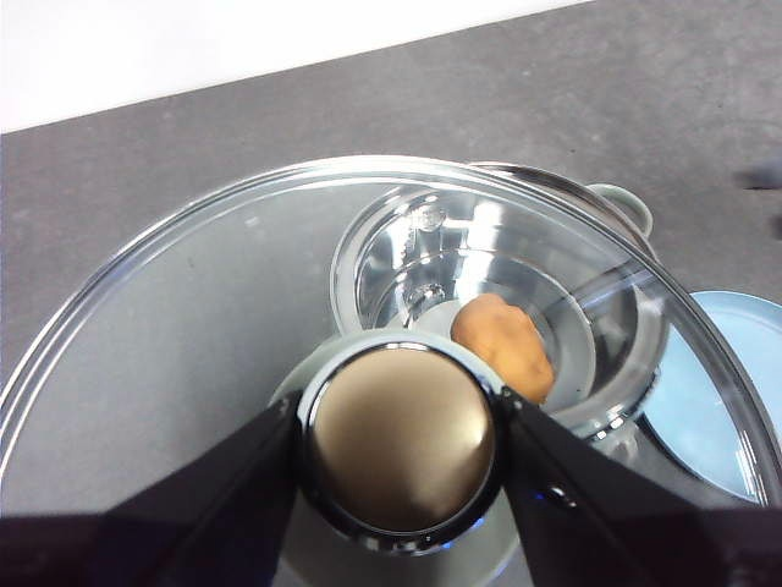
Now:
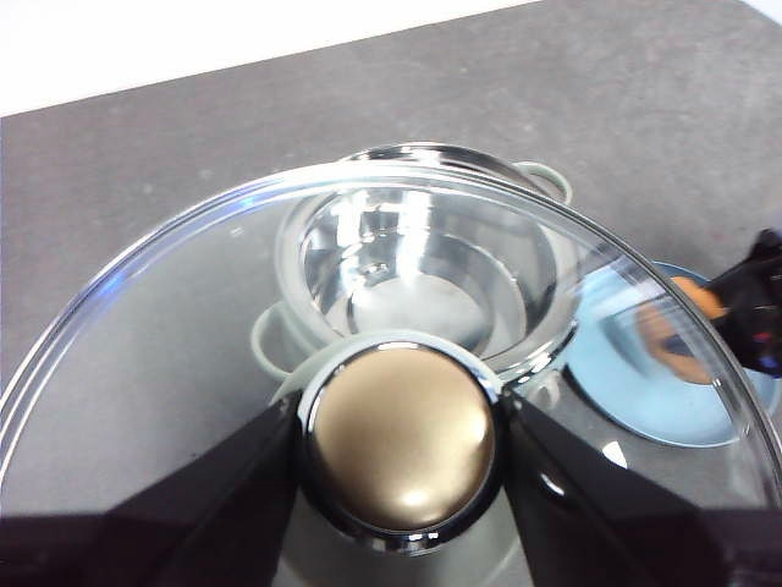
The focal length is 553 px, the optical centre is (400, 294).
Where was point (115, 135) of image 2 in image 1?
[168, 141]
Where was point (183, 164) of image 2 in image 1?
[235, 173]
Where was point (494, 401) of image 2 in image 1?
on the gripper
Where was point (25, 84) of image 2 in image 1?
[79, 89]
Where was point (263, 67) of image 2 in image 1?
[317, 71]
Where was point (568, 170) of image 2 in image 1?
[640, 186]
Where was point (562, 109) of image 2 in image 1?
[634, 117]
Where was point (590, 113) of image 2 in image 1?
[665, 121]
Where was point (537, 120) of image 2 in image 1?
[605, 129]
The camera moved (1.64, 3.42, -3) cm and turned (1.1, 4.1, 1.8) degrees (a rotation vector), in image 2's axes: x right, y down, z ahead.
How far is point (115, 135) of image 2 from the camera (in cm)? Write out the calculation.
Match in image 1: (168, 141)
Lens distortion: small
Corrected for the turn = (168, 141) rotated by (-1.1, -4.1, -1.8) degrees = (117, 156)
Parallax in y = 156 - 135 = 21 px
Pixels from centre = 156 - 294 = -138 px
Depth = (focal length × move down - pixels from centre × move ahead) / parallax = (553 × 3.42 - (-138) × (-3)) / 21 = (1891.26 - 414) / 21 = 1477.26 / 21 = 70.3 cm
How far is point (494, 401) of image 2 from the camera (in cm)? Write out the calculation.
Match in image 1: it moves with the camera, so can't triangulate
Depth by eye ≈ 11.5 cm
